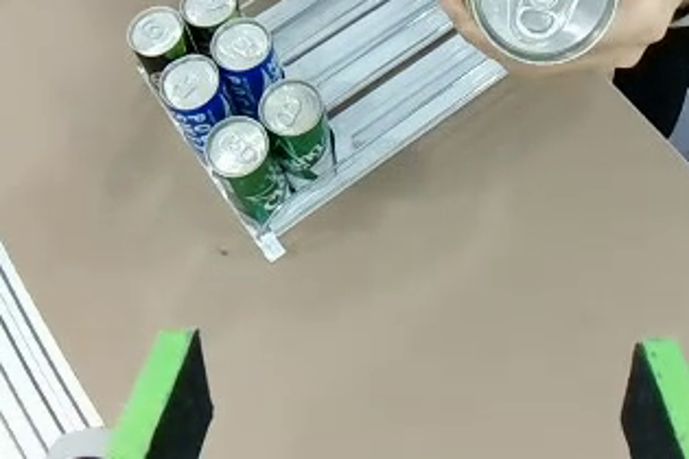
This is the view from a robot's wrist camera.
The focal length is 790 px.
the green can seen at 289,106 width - 0.048 meters
